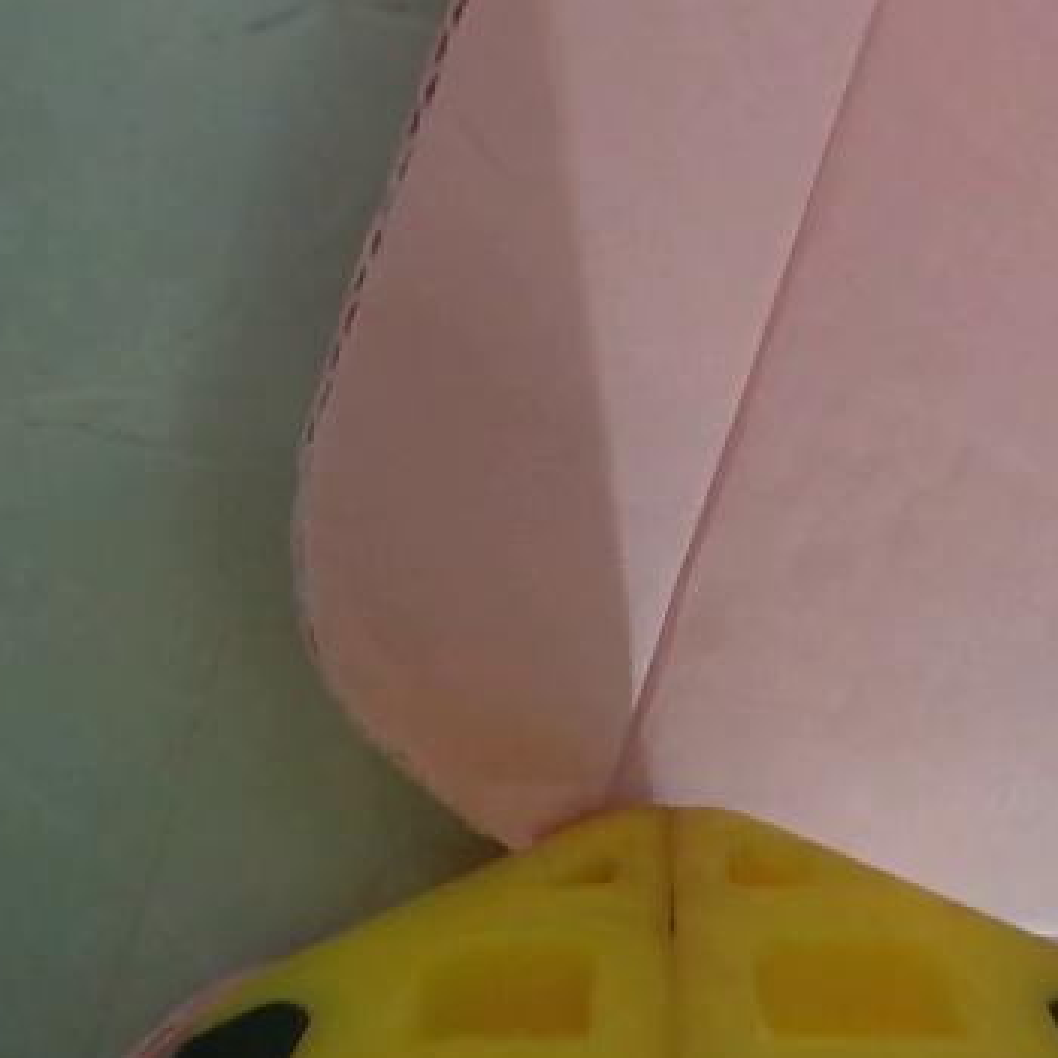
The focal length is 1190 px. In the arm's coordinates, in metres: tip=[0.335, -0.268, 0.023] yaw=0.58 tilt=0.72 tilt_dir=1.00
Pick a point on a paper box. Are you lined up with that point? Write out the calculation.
Paper box: at (1044, 331)
Where the gripper would land if lowered straight down: (642, 858)
Gap right in the image ≈ 0.048 m
Gap up in the image ≈ 0.040 m
Image right, in the arm's axes = (cos(yaw), sin(yaw)) = (cos(0.58), sin(0.58)) = (0.836, 0.548)
Image up, in the arm's axes = (-sin(yaw), cos(yaw)) = (-0.548, 0.836)
Move = gap right × image right + gap up × image up = 0.048 × (0.836, 0.548) + 0.040 × (-0.548, 0.836) = (0.018, 0.060) m
New position = tip + move = (0.335, -0.268) + (0.018, 0.060) = (0.353, -0.208) m
Distance to move = √(0.018² + 0.060²) = 0.063 m
Lined up (within 0.02 m)? 0.063 ≥ 0.02, so no
